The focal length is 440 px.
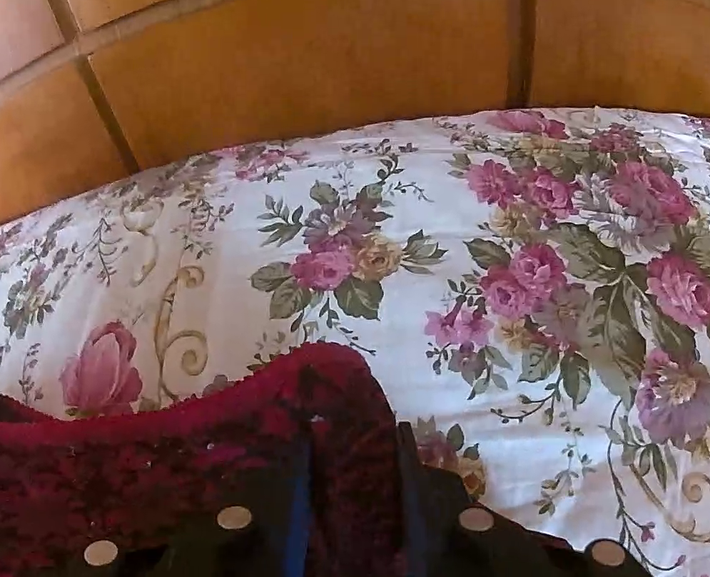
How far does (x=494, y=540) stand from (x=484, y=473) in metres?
0.11

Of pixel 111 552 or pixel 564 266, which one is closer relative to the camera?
pixel 111 552

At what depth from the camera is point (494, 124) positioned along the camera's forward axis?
335 millimetres

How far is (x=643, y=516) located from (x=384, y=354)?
14.5cm

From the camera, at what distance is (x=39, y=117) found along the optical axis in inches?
13.57

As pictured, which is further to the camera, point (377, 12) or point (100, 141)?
point (100, 141)

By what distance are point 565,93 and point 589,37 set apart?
67 millimetres

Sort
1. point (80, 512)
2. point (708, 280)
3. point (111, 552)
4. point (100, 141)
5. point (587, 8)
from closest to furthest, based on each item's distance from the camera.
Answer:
1. point (111, 552)
2. point (80, 512)
3. point (708, 280)
4. point (587, 8)
5. point (100, 141)

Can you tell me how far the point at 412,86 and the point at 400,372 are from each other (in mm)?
279

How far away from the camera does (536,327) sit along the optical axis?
0.21 meters

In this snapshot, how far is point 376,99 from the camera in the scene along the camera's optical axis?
381 millimetres

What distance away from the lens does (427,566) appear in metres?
0.06

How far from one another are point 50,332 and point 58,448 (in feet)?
0.44

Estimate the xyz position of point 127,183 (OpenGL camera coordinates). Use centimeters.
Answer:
(-21.2, 10.4, -37.0)

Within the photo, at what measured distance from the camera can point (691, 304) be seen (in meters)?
0.21

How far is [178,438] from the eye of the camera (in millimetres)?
150

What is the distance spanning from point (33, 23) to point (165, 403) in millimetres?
369

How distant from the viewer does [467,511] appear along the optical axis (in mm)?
74

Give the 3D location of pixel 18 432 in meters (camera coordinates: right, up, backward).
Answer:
(-0.156, -0.062, -0.152)

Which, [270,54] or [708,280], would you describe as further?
[270,54]

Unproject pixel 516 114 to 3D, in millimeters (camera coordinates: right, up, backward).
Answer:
(138, 153, -345)

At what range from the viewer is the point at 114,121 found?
1.207ft

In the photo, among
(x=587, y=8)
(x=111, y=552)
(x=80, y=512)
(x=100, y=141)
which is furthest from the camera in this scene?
(x=100, y=141)
